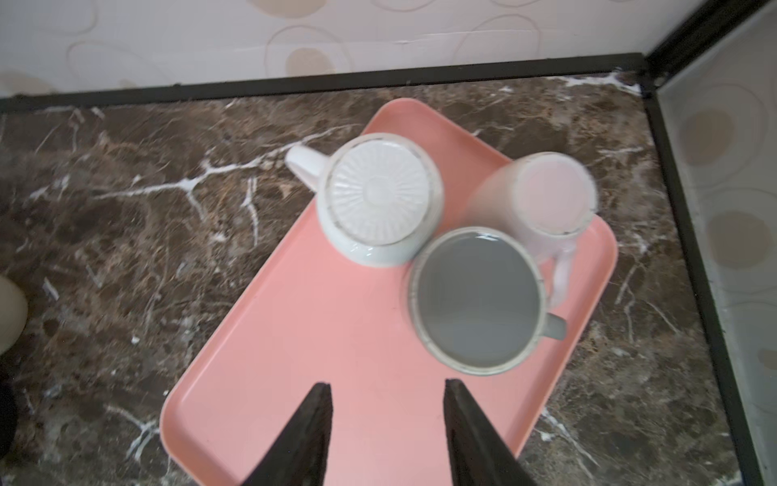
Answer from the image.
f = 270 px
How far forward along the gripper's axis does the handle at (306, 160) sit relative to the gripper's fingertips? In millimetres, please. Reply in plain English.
Looking down the gripper's axis, the fingertips are behind the handle at (306, 160) by 145 millimetres.
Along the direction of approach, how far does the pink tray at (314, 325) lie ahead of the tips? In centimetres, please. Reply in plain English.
Projected onto the approach axis, the distance from the fingertips to the pink tray at (314, 325) comes to 13.5 centimetres.
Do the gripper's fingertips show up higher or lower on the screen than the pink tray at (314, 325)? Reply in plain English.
In the photo, the gripper's fingertips appear lower than the pink tray at (314, 325).
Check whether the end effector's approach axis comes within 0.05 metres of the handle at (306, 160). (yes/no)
no
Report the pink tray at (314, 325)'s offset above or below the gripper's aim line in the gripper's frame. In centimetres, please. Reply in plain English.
The TCP, moving up or down in the end effector's frame to center on the pink tray at (314, 325), needs to go 9.4 centimetres down.
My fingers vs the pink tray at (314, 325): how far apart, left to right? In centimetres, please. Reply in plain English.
In the left-right direction, the pink tray at (314, 325) is displaced from the claw by 6.7 centimetres left.
